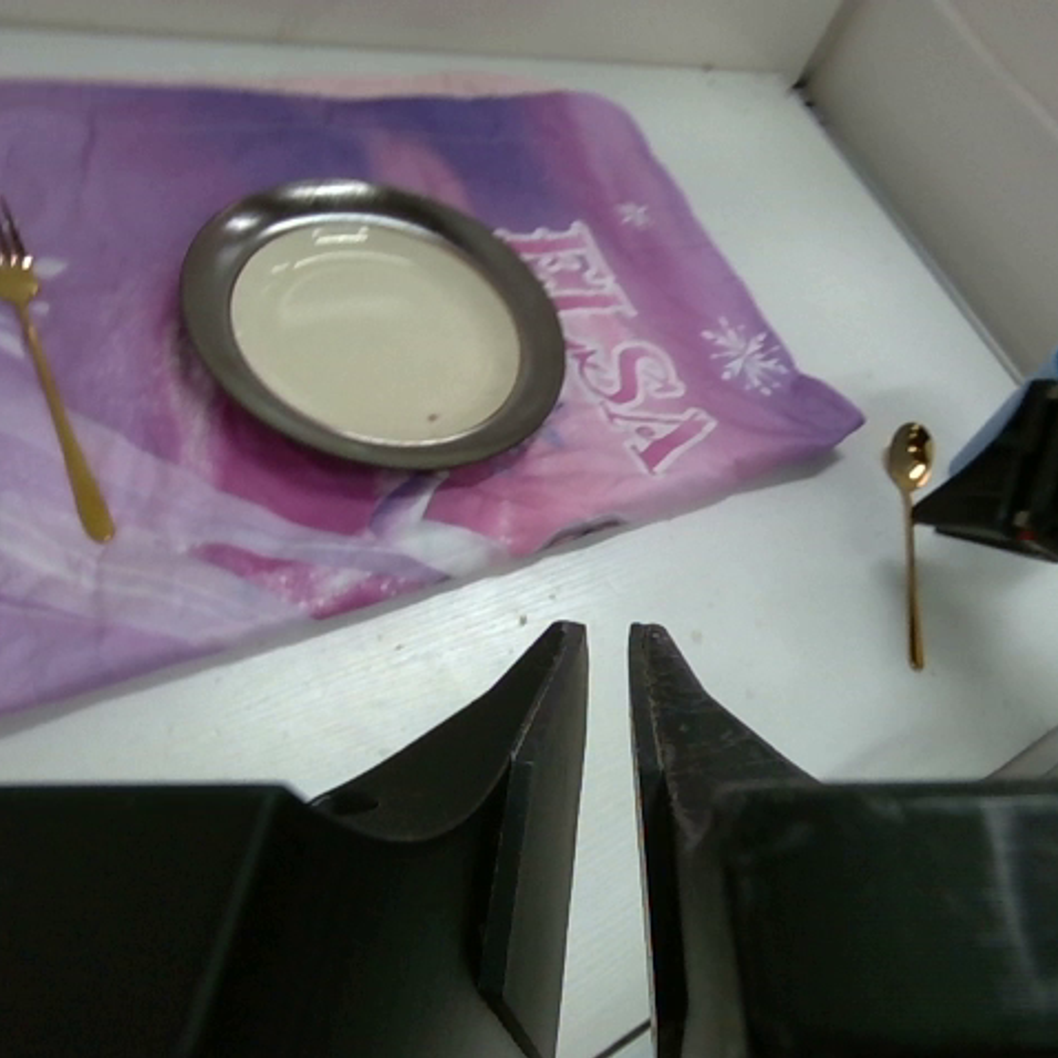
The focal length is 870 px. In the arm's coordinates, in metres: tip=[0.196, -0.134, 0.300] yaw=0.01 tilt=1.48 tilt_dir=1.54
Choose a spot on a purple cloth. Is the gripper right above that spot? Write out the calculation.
Purple cloth: pixel (255, 536)
Spot straight below the gripper: (369, 922)
Offset right in the image ≈ -0.084 m
Offset up in the image ≈ 0.172 m
Image right, in the arm's axes = (cos(yaw), sin(yaw)) = (cos(0.01), sin(0.01)) = (1.000, 0.010)
Image up, in the arm's axes = (-sin(yaw), cos(yaw)) = (-0.010, 1.000)
Move = offset right * image right + offset up * image up = -0.084 * (1.000, 0.010) + 0.172 * (-0.010, 1.000) = (-0.086, 0.171) m
Target = tip + move = (0.196, -0.134) + (-0.086, 0.171) = (0.110, 0.037) m
Distance to move = sqrt((-0.086)^2 + 0.171^2) = 0.191 m
Lined up (within 0.02 m)? 0.191 >= 0.02, so no
